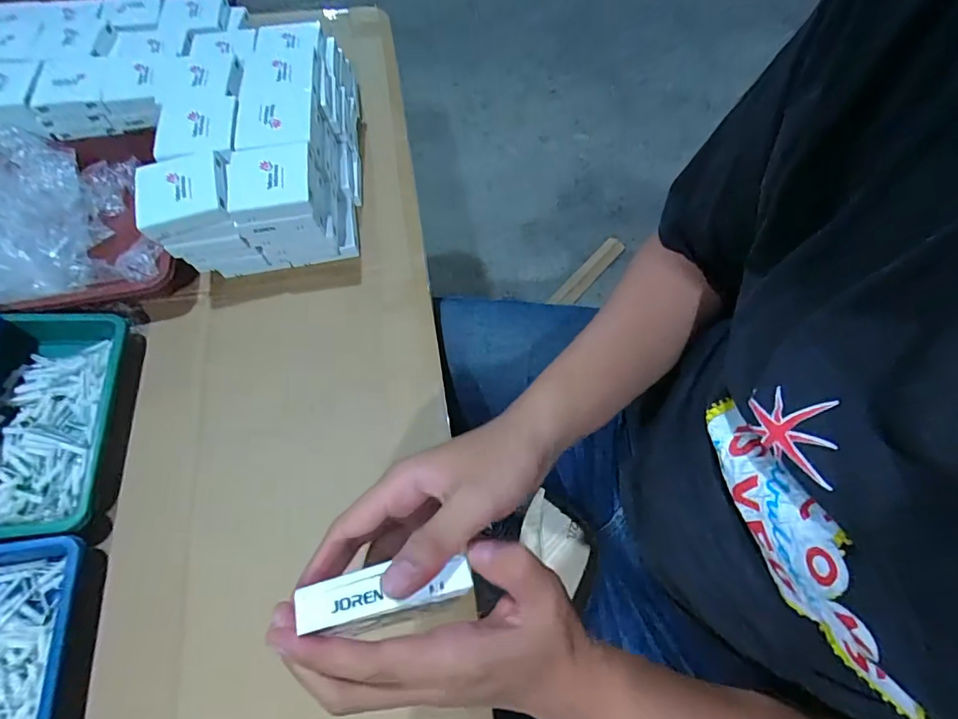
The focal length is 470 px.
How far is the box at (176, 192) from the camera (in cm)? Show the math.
Edge pixels: (134, 198), (227, 198)
Real size ≈ 9.7 cm
Size in pixels = 227 − 134 = 93 px
Depth = focal length × real size / size in pixels = 470 × 9.7 / 93 = 49.0 cm
